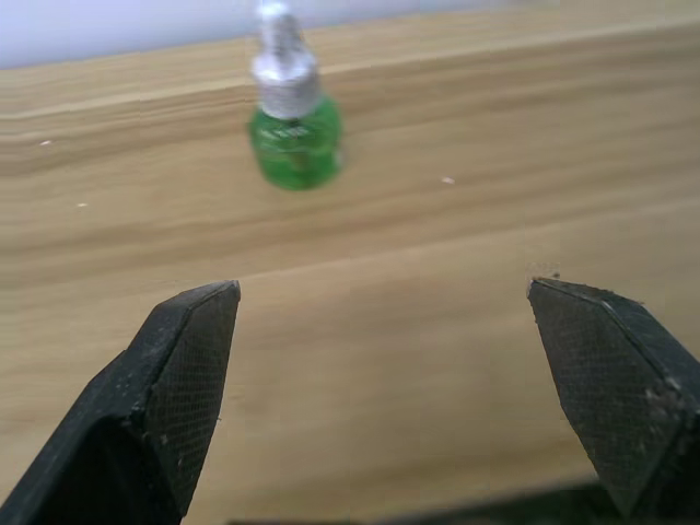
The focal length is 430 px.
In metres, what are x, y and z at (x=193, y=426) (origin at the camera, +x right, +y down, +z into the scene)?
(-0.025, 0.028, 0.072)

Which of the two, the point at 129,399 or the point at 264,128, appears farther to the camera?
the point at 264,128

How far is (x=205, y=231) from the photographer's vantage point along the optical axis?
0.182 meters

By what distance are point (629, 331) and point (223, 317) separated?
0.075 metres

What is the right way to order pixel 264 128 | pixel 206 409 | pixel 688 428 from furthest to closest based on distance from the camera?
1. pixel 264 128
2. pixel 206 409
3. pixel 688 428

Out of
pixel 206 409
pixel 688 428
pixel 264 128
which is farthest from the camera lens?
pixel 264 128

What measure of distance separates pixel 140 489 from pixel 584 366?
0.255ft

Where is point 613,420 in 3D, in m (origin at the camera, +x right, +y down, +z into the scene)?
(0.045, 0.027, 0.071)

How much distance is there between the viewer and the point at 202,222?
0.607 feet

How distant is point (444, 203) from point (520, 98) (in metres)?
0.080

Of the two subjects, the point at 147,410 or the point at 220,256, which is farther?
the point at 220,256

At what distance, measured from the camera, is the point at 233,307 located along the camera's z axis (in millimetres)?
100

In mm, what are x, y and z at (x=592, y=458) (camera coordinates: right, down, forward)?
(46, 37, 79)

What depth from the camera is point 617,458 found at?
70 millimetres

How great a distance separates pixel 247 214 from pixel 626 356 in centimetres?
15.1

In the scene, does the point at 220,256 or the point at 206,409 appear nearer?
the point at 206,409

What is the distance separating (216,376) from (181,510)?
2.3 cm

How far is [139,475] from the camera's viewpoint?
63 mm

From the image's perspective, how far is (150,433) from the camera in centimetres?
6.1

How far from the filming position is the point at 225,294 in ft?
0.305

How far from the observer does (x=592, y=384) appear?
7.7 cm

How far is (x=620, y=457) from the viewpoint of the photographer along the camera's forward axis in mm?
69

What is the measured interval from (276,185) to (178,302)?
119 millimetres
